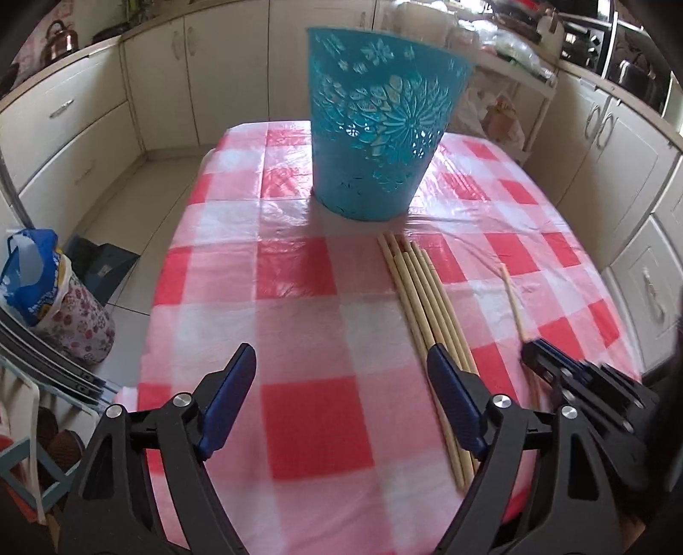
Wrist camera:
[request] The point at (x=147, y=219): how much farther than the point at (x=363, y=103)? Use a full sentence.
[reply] In this image, the point at (x=147, y=219) is behind the point at (x=363, y=103) by roughly 26.2 inches.
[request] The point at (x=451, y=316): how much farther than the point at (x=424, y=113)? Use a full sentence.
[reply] In this image, the point at (x=451, y=316) is behind the point at (x=424, y=113) by roughly 1.3 inches.
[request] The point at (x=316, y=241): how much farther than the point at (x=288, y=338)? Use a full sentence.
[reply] In this image, the point at (x=316, y=241) is behind the point at (x=288, y=338) by roughly 2.1 inches.
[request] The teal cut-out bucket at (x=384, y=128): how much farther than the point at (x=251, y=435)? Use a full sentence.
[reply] In this image, the teal cut-out bucket at (x=384, y=128) is behind the point at (x=251, y=435) by roughly 1.5 inches.
